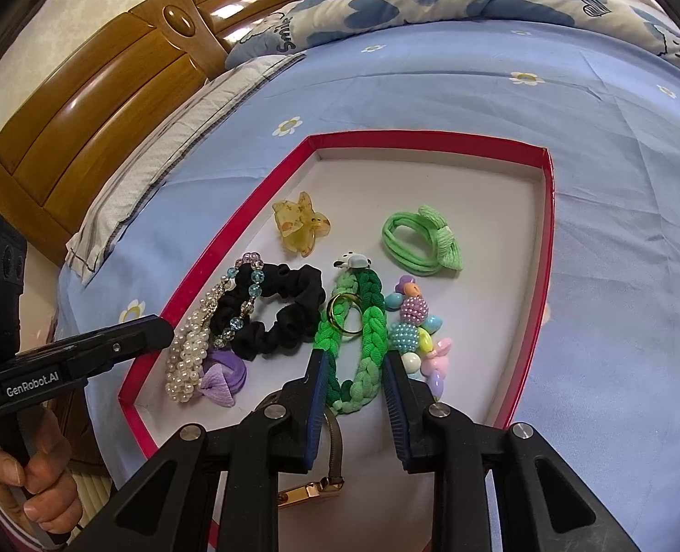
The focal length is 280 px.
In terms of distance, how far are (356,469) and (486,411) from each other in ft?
0.21

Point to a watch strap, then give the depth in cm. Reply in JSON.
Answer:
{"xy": [318, 487], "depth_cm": 8.8}

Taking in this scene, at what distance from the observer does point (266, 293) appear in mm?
165

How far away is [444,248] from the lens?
5.50 inches

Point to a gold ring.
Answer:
[342, 312]

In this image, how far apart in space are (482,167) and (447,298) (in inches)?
4.32

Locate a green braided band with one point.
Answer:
[368, 337]

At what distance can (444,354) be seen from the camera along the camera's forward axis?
0.12m

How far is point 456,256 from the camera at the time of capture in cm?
14.0

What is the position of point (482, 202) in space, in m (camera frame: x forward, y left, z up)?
(0.163, -0.092, 0.048)

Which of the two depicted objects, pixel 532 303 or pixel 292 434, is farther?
pixel 532 303

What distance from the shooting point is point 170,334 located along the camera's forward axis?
144 mm

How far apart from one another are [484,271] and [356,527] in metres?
0.14

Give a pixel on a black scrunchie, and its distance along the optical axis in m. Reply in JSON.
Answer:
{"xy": [280, 328], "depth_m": 0.146}

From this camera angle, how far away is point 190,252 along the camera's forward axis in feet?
0.85

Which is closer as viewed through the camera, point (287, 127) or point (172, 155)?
point (287, 127)

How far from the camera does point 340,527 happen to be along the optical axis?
9.2 centimetres

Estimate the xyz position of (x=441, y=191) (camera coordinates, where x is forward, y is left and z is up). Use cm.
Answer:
(18.1, -6.9, 5.9)

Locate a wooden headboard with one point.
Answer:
(114, 93)

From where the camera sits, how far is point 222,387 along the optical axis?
0.14 m

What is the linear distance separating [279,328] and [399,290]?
2.61 inches

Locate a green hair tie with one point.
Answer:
[420,245]

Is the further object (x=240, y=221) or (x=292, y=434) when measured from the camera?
(x=240, y=221)
